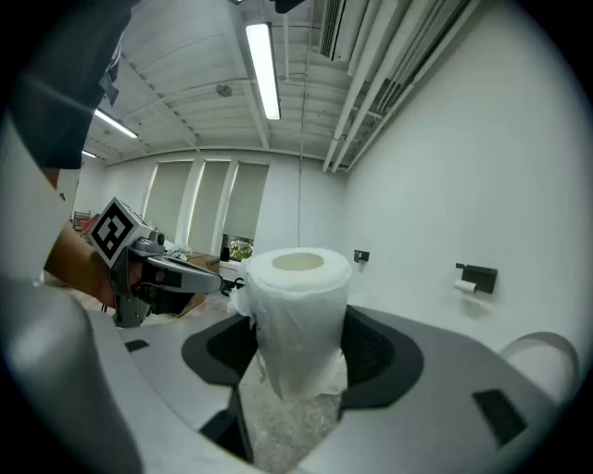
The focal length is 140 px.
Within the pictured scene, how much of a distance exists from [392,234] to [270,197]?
2.174 m

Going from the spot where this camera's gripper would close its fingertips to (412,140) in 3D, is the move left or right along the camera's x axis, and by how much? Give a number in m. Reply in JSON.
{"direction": "right", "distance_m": 0.960}

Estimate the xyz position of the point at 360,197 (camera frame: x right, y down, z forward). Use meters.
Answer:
(0.889, -0.526, 1.850)

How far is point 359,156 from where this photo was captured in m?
2.044

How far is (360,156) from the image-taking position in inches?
78.89

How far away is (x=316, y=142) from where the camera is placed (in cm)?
229.2

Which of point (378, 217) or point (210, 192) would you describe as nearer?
point (378, 217)

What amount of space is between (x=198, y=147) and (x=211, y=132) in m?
0.560

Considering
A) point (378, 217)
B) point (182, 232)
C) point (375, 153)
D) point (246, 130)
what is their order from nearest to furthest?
point (378, 217) → point (375, 153) → point (246, 130) → point (182, 232)

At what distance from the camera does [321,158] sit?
8.055 feet

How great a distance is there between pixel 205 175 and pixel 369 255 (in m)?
3.595

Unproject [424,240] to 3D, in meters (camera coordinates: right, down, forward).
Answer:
(0.788, 0.034, 0.696)

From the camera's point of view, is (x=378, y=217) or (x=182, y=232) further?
(x=182, y=232)

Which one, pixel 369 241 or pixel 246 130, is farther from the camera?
pixel 246 130

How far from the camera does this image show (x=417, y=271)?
0.708m

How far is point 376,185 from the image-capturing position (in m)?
1.435

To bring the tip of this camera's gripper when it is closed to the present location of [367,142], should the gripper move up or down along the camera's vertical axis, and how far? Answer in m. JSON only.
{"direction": "up", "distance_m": 1.291}

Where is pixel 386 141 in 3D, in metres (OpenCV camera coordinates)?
(0.997, -1.053, 1.243)

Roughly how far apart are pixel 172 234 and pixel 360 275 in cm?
374.6

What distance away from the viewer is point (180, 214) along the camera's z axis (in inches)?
102.64

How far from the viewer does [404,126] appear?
3.015 ft

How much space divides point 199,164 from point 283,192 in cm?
222.2

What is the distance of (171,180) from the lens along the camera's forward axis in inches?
105.75

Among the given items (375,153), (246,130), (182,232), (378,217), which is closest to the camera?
(378,217)

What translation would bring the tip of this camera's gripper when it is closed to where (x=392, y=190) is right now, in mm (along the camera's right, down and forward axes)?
(884, -468, 1021)

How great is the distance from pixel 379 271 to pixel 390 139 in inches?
54.62

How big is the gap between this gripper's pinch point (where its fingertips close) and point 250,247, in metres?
2.678
